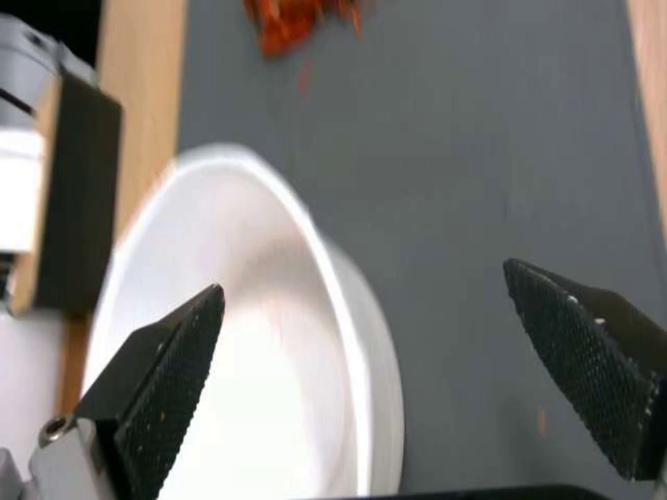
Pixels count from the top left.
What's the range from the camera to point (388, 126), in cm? It's 27.1 centimeters away.
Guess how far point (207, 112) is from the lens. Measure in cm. About 39.7 centimeters.
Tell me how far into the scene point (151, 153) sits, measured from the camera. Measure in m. Approximately 0.454 meters.
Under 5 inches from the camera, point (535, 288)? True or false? True.
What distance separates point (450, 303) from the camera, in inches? Maybe 9.2 inches.
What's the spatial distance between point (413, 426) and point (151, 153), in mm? It's about 418 millimeters.
